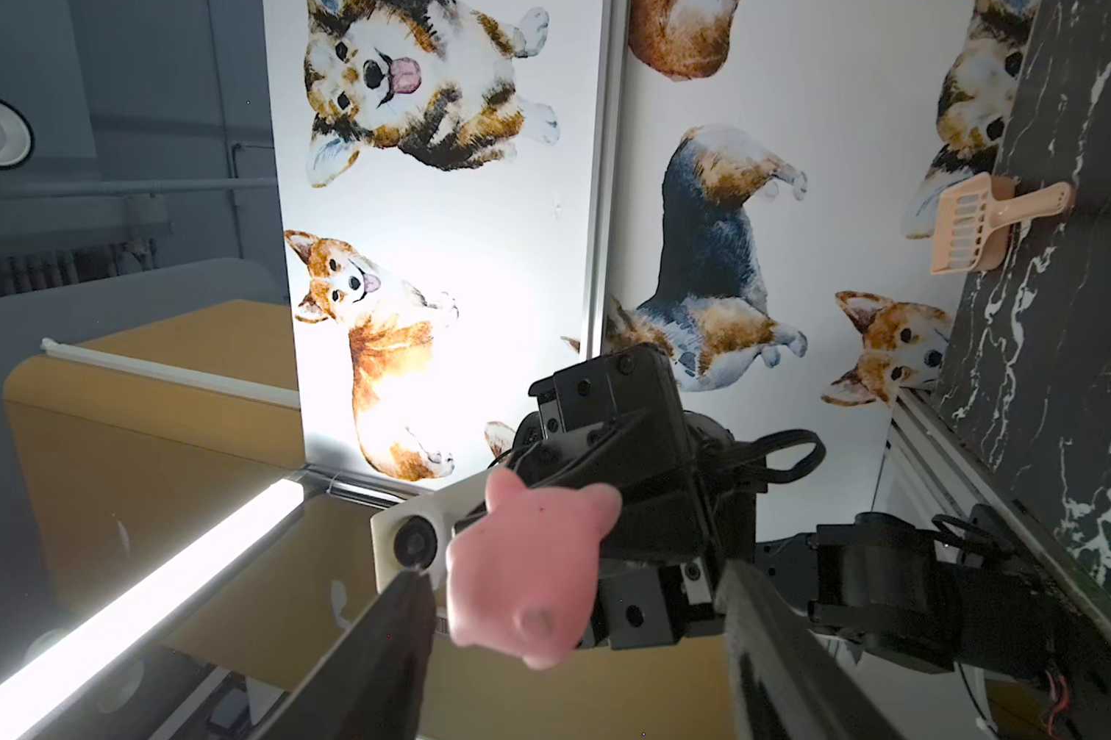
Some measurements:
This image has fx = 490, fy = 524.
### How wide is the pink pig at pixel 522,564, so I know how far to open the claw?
around 3.4 centimeters

